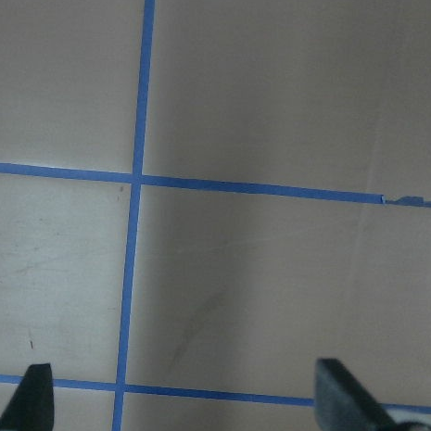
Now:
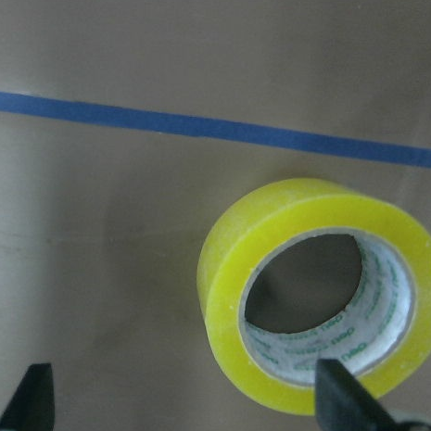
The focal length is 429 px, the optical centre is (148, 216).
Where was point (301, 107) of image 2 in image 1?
[308, 176]
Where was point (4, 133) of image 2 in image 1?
[153, 196]
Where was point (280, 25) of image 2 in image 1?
[295, 136]
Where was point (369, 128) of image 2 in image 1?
[344, 184]
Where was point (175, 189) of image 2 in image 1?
[243, 221]
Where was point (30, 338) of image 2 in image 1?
[164, 306]
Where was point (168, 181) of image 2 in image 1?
[239, 217]
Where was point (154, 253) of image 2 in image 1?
[232, 255]
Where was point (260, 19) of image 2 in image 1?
[285, 134]
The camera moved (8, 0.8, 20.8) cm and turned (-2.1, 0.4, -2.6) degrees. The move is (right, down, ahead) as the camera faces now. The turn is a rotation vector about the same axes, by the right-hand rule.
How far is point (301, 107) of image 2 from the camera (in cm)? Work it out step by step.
Same point in image 1: (308, 176)
Lens distortion: small
Corrected for the turn = (308, 176) rotated by (2.1, -0.4, 2.6) degrees = (307, 167)
Shift in y = 167 - 107 = 60 px
Pixels from centre = 167 - 216 = -49 px
Depth = (focal length × move down - pixels from centre × move ahead) / shift = (429 × 0.8 - (-49) × 20.8) / 60 = (343.2 - (-1019.2)) / 60 = 1362.4 / 60 = 22.7 cm
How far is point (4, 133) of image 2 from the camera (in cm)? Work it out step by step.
Same point in image 1: (153, 196)
Lens distortion: small
Corrected for the turn = (153, 196) rotated by (2.1, -0.4, 2.6) degrees = (151, 180)
Shift in x = 151 - 4 = 147 px
Pixels from centre = 151 - 148 = 3 px
Depth = (focal length × move right - pixels from centre × move ahead) / shift = (429 × 8 - 3 × 20.8) / 147 = (3432 - 62.4) / 147 = 3369.6 / 147 = 22.9 cm
